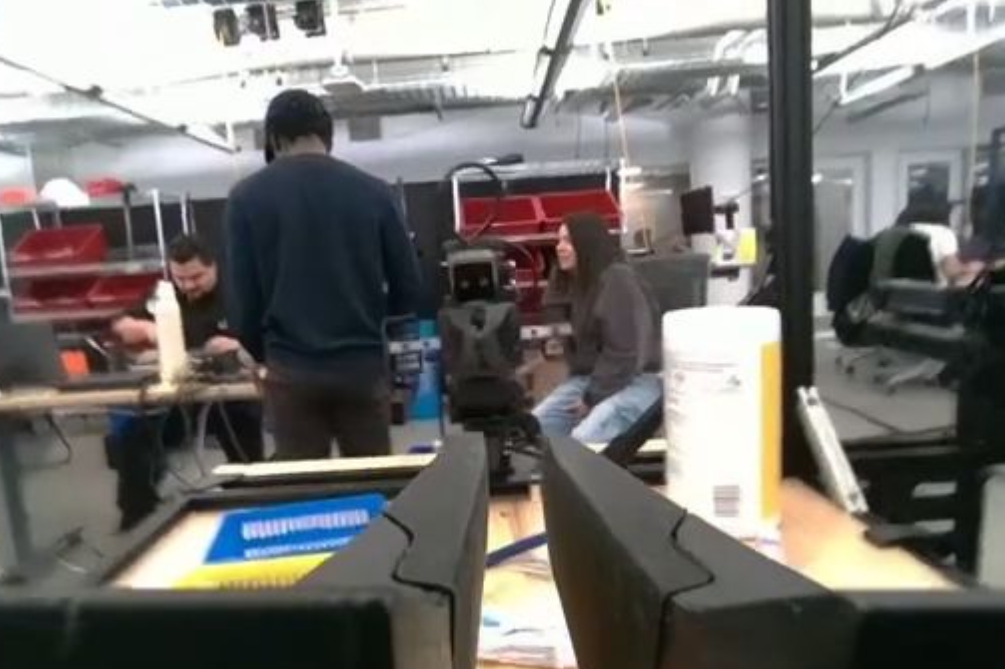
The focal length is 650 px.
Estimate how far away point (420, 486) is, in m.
0.084
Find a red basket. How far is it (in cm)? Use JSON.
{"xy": [62, 246], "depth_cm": 364.0}
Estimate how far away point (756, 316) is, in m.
0.587
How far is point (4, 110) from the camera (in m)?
4.464
